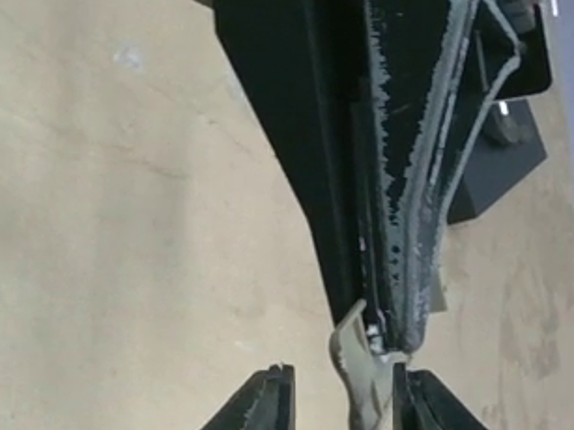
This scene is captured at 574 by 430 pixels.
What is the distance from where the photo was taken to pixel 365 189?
16.5 cm

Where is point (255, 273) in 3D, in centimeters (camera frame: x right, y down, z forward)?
(-1.6, 3.1, 42.7)

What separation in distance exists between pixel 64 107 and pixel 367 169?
0.233 m

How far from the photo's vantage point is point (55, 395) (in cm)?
32.9

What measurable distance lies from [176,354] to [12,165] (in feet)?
0.362

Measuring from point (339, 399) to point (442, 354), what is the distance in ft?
0.374

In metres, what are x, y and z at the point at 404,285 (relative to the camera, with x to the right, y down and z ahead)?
(0.024, 0.014, 0.161)

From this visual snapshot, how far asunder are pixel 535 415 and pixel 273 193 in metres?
0.308

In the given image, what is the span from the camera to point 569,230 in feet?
2.458

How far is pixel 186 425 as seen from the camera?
14.64 inches

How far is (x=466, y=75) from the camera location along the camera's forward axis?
0.700 ft

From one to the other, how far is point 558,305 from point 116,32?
46.5cm

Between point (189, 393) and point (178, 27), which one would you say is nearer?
point (189, 393)

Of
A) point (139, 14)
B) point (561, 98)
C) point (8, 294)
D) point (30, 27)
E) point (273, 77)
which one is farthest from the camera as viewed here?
point (561, 98)

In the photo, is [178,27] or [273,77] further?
[178,27]

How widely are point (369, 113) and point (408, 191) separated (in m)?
0.018

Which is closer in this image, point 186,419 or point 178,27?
point 186,419

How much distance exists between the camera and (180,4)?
0.431 m

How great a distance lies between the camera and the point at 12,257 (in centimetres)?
33.0

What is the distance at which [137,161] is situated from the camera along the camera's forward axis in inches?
15.23

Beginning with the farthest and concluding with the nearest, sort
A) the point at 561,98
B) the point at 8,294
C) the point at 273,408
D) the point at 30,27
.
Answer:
the point at 561,98, the point at 30,27, the point at 8,294, the point at 273,408

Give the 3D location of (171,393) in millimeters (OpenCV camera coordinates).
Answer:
(-51, 80, 370)

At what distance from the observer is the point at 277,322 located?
431 millimetres
